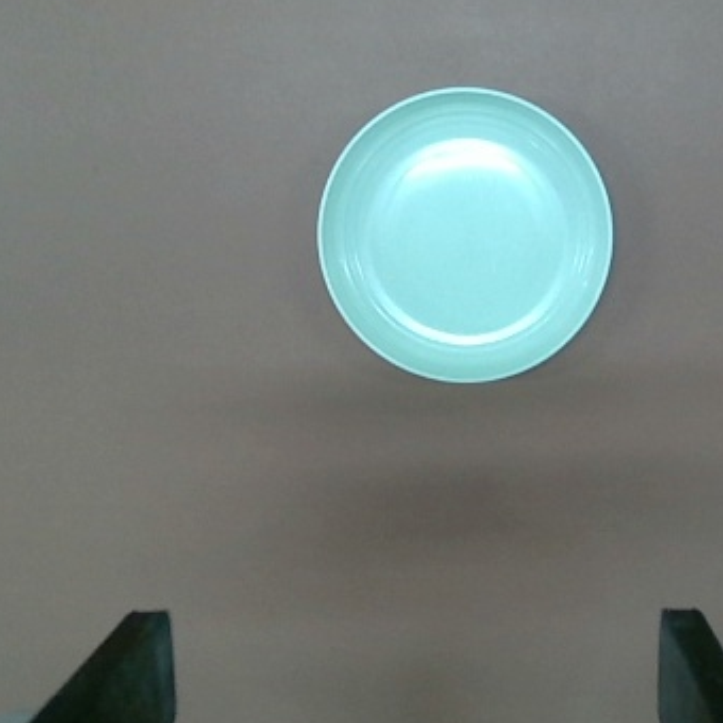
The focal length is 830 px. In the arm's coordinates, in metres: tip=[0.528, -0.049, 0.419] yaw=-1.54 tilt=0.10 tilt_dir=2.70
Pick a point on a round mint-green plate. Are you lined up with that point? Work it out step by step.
Round mint-green plate: at (466, 230)
Going straight down, the gripper lands at: (483, 296)
Offset right in the image ≈ -0.012 m
Offset up in the image ≈ 0.045 m
Image right, in the arm's axes = (cos(yaw), sin(yaw)) = (cos(-1.54), sin(-1.54)) = (0.031, -1.000)
Image up, in the arm's axes = (-sin(yaw), cos(yaw)) = (1.000, 0.031)
Move = offset right × image right + offset up × image up = -0.012 × (0.031, -1.000) + 0.045 × (1.000, 0.031) = (0.045, 0.013) m
Target = tip + move = (0.528, -0.049) + (0.045, 0.013) = (0.573, -0.036) m
Length of the move = √(0.045² + 0.013²) = 0.047 m
Lined up (within 0.02 m)? 0.047 ≥ 0.02, so no
